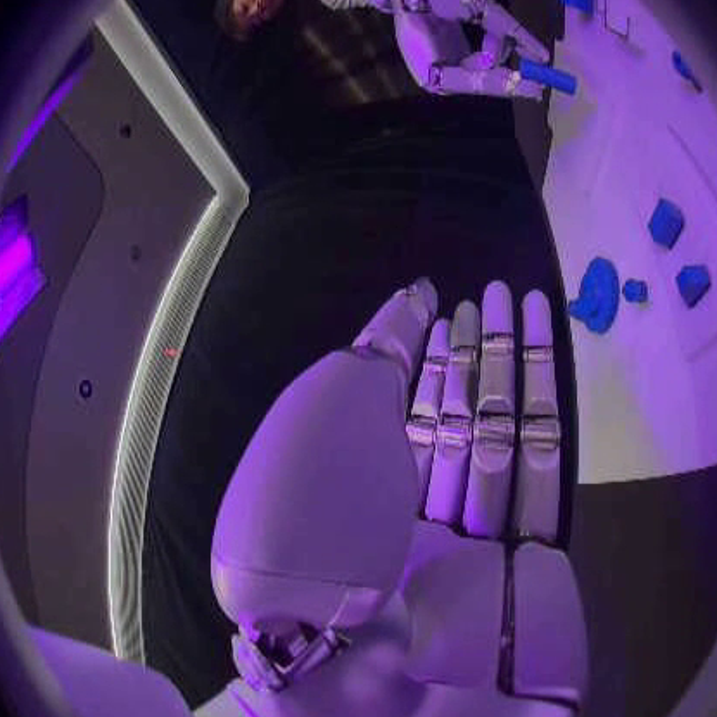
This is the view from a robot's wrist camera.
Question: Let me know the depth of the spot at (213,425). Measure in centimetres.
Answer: 85.6 cm

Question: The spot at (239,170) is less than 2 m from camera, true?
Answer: yes

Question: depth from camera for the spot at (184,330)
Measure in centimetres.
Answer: 113.9 cm

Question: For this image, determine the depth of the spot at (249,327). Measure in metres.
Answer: 0.924 m

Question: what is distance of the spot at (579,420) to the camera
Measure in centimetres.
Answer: 20.0 cm

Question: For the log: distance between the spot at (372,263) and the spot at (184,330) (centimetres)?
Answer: 110.9 cm

